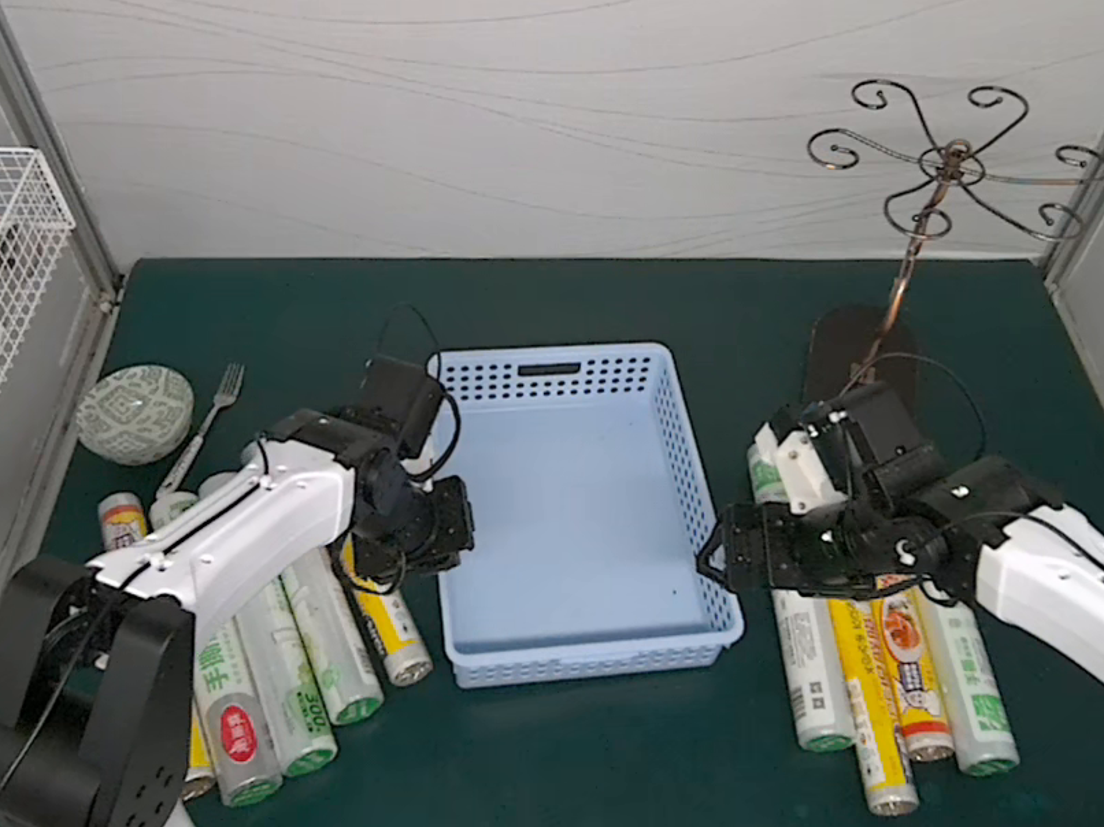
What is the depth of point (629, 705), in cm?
90.2
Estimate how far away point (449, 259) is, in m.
1.251
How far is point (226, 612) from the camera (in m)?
0.535
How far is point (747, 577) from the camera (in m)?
0.751
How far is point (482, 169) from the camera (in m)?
1.154
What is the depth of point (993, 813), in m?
0.835
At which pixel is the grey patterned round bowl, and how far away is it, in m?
(128, 415), 1.064 m
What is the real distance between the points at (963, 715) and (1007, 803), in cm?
7.7
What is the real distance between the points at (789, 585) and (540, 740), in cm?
28.8
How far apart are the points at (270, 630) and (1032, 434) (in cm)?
81.4
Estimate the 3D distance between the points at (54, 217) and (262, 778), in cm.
48.3
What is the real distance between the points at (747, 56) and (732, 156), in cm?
17.4
